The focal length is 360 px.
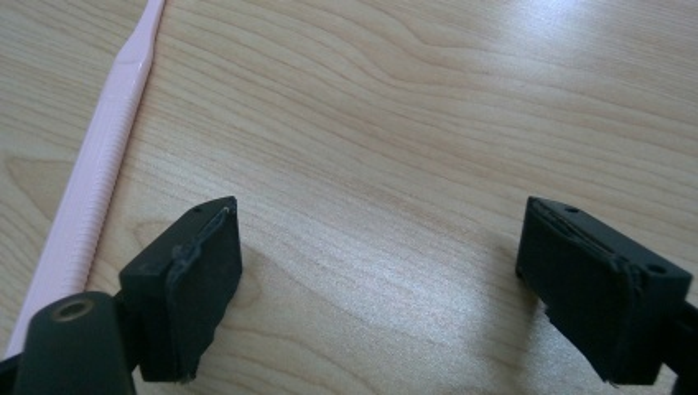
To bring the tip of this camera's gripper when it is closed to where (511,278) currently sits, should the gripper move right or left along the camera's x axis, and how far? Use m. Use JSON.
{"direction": "right", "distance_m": 0.038}

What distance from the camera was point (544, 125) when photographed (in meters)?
0.129

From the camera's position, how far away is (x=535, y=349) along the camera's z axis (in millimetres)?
94

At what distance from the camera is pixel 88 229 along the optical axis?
0.105 meters

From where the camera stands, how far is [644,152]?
0.124 metres

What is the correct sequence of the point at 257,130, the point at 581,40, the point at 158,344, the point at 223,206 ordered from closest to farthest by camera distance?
the point at 158,344 < the point at 223,206 < the point at 257,130 < the point at 581,40

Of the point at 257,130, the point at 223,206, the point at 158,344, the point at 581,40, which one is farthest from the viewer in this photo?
the point at 581,40

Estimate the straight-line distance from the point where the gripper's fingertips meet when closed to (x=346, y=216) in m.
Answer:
0.009

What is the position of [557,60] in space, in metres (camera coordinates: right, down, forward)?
(0.086, -0.056, 0.146)

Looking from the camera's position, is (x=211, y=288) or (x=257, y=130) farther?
(x=257, y=130)

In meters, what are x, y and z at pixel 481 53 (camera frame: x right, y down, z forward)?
(0.055, -0.060, 0.148)

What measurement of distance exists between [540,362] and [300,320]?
64 mm

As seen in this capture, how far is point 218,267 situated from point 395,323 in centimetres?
5.0

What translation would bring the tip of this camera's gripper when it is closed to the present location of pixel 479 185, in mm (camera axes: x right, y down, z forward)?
(34, -10, 5)

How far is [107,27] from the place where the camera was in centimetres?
15.7

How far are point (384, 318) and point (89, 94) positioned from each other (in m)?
0.138

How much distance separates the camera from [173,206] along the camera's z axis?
0.375ft

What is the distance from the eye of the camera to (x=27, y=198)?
11.6 cm

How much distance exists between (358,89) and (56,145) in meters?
0.110

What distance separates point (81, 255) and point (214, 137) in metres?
0.054

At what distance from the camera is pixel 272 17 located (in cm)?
16.0

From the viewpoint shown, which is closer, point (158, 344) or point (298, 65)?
point (158, 344)

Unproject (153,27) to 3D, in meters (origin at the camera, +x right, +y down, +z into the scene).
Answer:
(-0.084, -0.073, 0.153)

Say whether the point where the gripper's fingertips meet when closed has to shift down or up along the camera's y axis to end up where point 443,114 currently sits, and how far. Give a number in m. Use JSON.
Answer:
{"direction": "up", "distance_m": 0.037}

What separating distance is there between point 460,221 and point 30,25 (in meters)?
0.200

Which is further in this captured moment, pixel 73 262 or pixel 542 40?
pixel 542 40

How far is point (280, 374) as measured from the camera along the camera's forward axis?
91 mm
